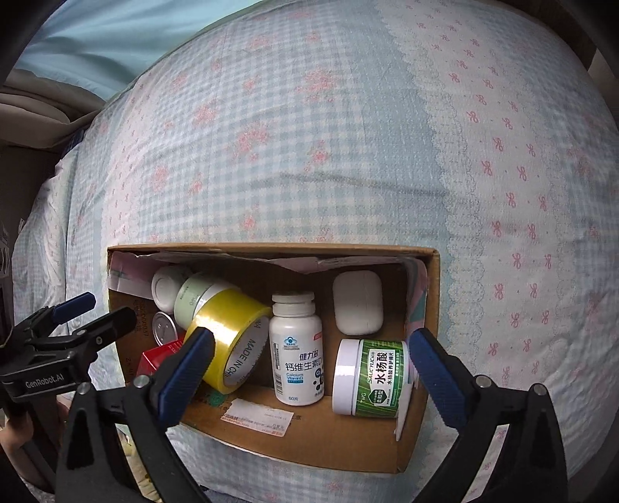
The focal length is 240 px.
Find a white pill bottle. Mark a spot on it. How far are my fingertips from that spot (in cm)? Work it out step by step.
Where the fingertips would meet: pixel (311, 329), depth ≈ 12.9 cm
White pill bottle: pixel (295, 331), depth ≈ 19.0 cm
Ahead = object depth − fingertip depth = 19.0 − 12.9 = 6.1 cm
Right of the fingertips ≈ -1.3 cm
Down from the fingertips ≈ 1.8 cm
Total distance = √(ahead² + right² + down²) = √(6.1² + (-1.3)² + 1.8²) = 6.5 cm
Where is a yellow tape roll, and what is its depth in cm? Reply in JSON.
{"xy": [237, 320], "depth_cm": 17.8}
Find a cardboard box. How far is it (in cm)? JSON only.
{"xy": [323, 439], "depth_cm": 15.8}
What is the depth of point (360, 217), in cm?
21.3
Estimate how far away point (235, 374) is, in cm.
20.4
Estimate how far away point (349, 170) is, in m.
0.21
